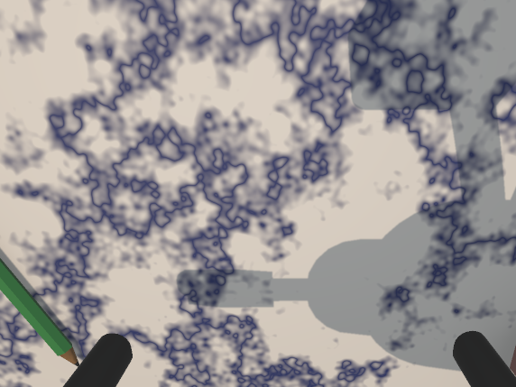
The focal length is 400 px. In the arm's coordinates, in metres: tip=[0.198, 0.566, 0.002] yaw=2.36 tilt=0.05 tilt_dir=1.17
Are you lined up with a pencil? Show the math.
Pencil: pixel (22, 299)
Spot straight below the gripper: (291, 275)
Gap right in the image ≈ -0.112 m
Gap up in the image ≈ -0.006 m
Image right, in the arm's axes = (cos(yaw), sin(yaw)) = (cos(2.36), sin(2.36)) = (-0.710, 0.704)
Image up, in the arm's axes = (-sin(yaw), cos(yaw)) = (-0.704, -0.710)
Move = gap right × image right + gap up × image up = -0.112 × (-0.710, 0.704) + (-0.006) × (-0.704, -0.710) = (0.084, -0.075) m
Goal = tip + move = (0.198, 0.566) + (0.084, -0.075) = (0.282, 0.491) m
Length of the move = √(0.084² + (-0.075)²) = 0.113 m
Lined up (within 0.02 m)? 0.113 ≥ 0.02, so no
